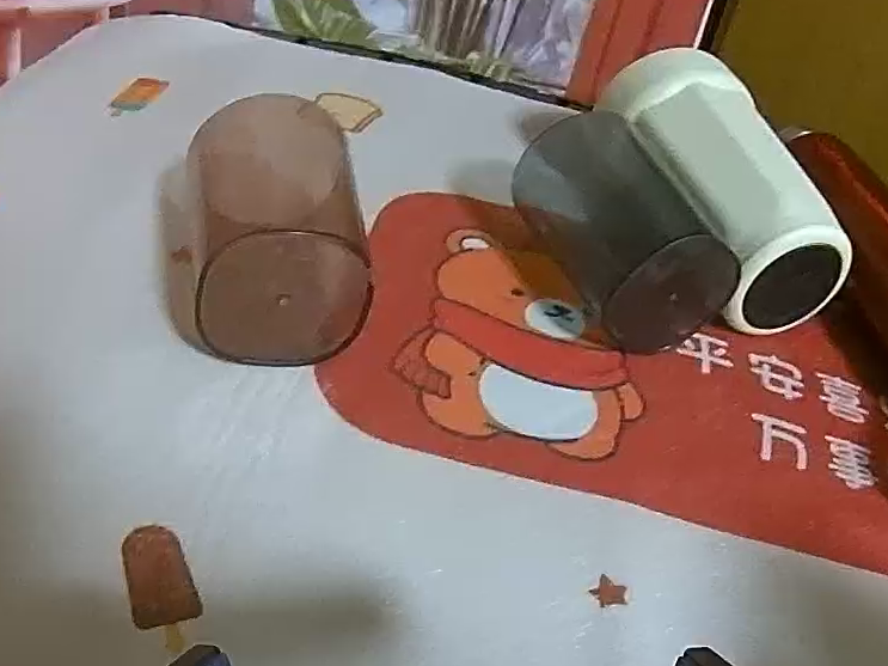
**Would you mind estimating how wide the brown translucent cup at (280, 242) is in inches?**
2.2 in

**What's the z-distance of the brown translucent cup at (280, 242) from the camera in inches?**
That's 11.1 in.

